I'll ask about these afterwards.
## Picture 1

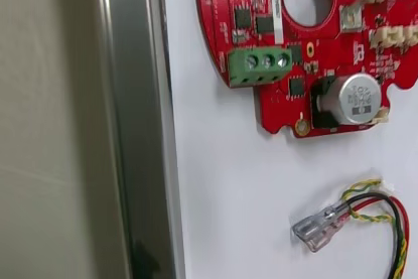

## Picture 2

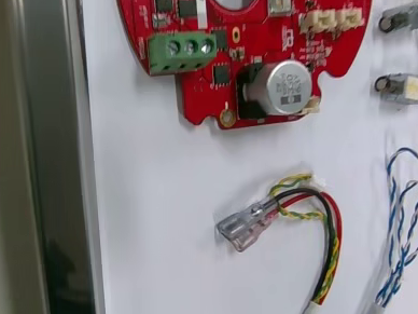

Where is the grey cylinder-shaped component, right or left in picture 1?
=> Right
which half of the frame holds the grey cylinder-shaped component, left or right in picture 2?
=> Right
